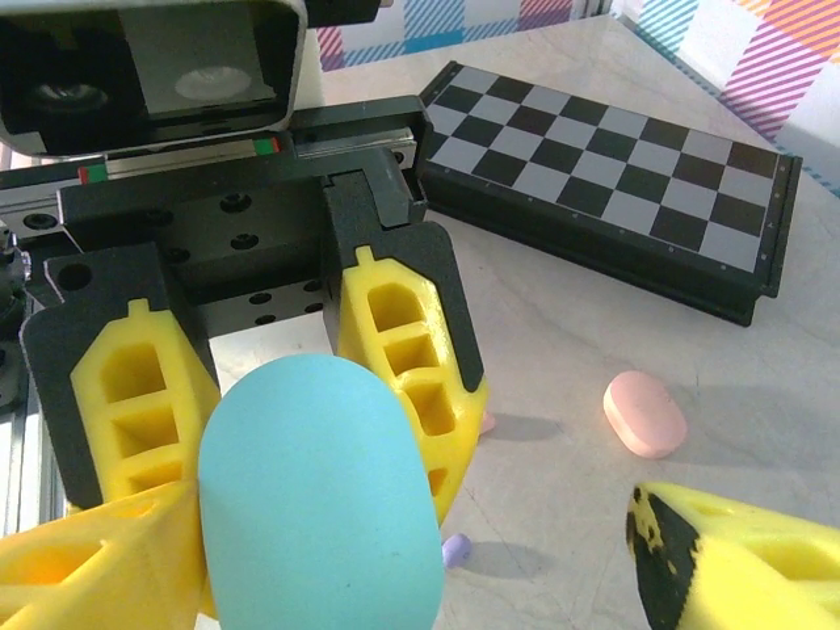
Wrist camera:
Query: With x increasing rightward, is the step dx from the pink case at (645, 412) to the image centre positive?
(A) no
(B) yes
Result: (A) no
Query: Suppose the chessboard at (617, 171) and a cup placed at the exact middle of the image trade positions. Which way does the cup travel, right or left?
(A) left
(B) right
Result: (B) right
